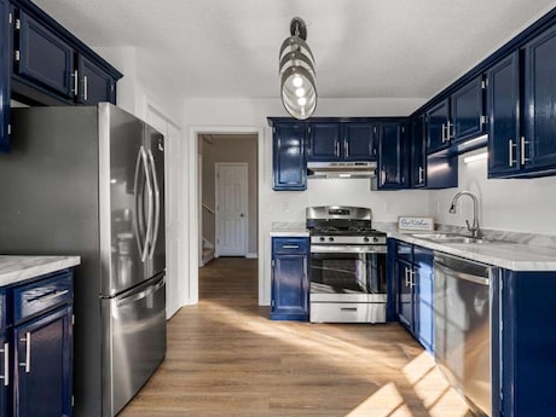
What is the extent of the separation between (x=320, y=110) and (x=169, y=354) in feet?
10.3

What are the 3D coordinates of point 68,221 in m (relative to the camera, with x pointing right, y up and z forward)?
(-1.15, -0.07, 2.07)

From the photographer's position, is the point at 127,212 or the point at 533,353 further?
the point at 127,212

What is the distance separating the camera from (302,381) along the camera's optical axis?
8.60ft

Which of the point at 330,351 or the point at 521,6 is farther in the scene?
the point at 330,351

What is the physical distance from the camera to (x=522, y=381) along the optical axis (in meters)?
1.85

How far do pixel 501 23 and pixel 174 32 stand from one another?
2349 millimetres

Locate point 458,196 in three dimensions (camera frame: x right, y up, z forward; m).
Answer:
(1.63, 0.11, 3.41)

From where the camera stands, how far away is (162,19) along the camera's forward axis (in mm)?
2632

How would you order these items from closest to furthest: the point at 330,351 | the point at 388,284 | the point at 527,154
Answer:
the point at 527,154 → the point at 330,351 → the point at 388,284

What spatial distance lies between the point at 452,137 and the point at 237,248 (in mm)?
6257

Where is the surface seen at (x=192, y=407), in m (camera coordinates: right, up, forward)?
(-0.51, -1.20, 2.27)

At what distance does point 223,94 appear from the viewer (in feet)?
14.6

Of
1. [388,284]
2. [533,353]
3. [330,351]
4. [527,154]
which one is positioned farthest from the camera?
[388,284]

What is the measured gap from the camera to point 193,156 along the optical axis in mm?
4593

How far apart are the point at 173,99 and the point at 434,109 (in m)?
2.69

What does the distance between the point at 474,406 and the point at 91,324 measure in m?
2.22

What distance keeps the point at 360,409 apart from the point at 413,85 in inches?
129

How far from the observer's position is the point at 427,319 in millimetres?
3058

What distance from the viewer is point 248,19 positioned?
263 cm

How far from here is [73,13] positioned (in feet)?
8.39

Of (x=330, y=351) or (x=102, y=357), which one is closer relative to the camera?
(x=102, y=357)

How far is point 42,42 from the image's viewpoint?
7.39ft
